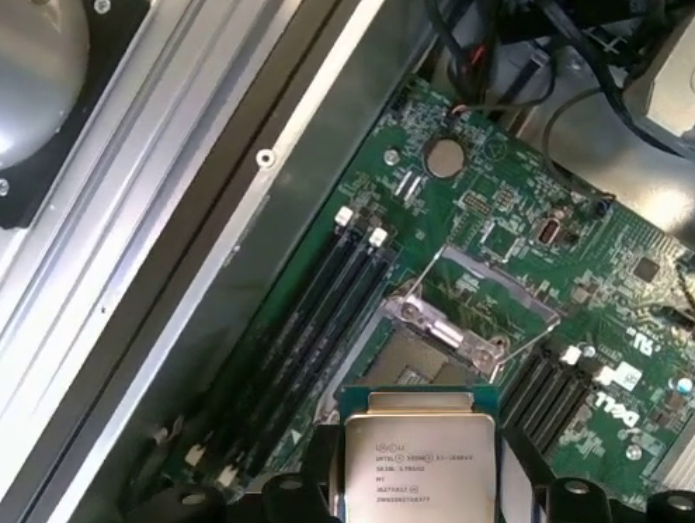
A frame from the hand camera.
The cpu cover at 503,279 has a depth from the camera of 289 millimetres.
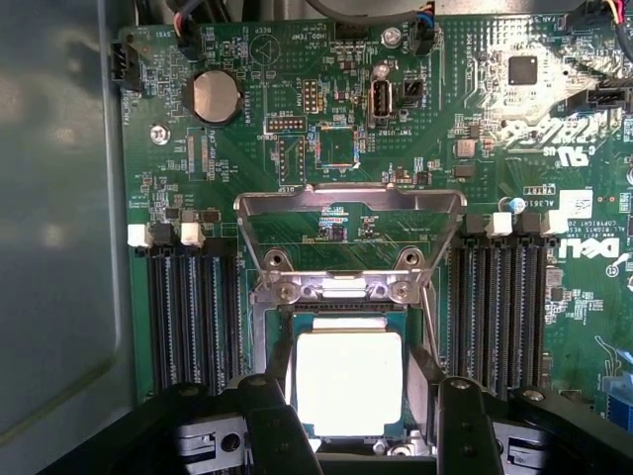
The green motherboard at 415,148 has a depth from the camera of 156 millimetres.
